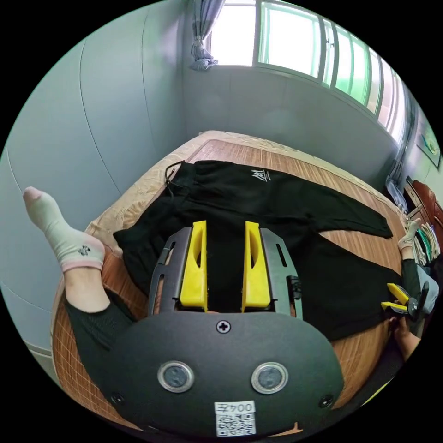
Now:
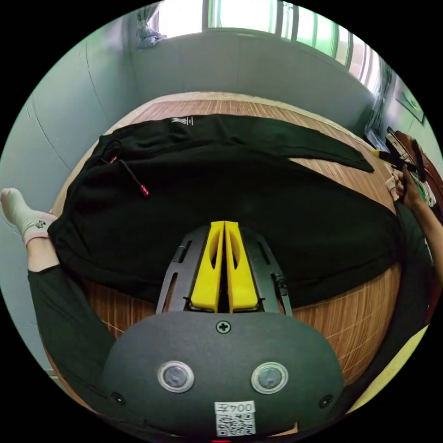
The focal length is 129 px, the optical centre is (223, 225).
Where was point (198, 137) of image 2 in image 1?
[264, 201]
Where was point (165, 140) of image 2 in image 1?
[236, 196]
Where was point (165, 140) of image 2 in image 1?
[236, 197]
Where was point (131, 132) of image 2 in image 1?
[196, 171]
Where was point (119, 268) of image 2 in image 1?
hidden
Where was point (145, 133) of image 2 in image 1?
[211, 178]
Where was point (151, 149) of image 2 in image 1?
[224, 204]
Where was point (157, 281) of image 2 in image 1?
hidden
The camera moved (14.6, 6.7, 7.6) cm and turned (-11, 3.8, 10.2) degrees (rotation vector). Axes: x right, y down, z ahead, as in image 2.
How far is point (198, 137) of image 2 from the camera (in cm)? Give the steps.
Same point in image 1: (264, 201)
Lens distortion: too large to triangulate
Depth: about 28.9 cm
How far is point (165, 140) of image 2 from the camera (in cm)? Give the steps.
Same point in image 1: (236, 197)
Lens distortion: too large to triangulate
Depth: about 28.1 cm
